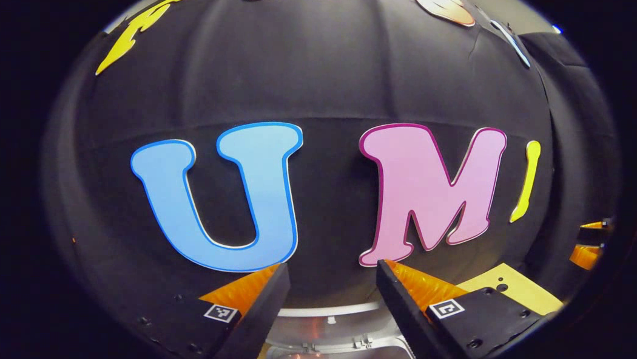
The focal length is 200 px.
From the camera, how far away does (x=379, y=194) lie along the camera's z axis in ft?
0.99

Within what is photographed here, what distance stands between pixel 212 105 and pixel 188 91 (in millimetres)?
64

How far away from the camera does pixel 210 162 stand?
0.27 meters

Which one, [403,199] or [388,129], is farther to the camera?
[403,199]

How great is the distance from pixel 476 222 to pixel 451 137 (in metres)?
0.25

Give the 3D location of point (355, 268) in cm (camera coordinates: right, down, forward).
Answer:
(7.3, 20.6, 35.3)

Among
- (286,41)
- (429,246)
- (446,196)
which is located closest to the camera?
(286,41)

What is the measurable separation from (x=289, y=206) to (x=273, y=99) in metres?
0.19

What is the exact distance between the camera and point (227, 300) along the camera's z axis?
81mm

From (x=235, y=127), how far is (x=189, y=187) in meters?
0.14

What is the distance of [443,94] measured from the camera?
0.851 feet

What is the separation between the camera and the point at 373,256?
1.116 feet

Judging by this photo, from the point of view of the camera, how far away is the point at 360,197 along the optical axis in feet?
1.00

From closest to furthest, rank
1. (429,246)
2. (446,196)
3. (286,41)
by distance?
1. (286,41)
2. (446,196)
3. (429,246)

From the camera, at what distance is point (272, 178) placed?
0.28 meters

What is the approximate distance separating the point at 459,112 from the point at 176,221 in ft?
1.89

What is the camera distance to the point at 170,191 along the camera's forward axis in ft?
0.88

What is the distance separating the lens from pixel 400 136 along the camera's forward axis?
27.5 centimetres

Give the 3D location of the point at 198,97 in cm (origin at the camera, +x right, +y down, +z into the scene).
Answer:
(-19.6, -14.7, 24.2)

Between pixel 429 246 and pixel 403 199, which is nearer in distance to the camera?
pixel 403 199

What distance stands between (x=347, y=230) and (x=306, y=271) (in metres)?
0.14

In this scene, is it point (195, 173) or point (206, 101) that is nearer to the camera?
point (206, 101)

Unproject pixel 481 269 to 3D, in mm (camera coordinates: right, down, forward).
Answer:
(590, 382, 446)
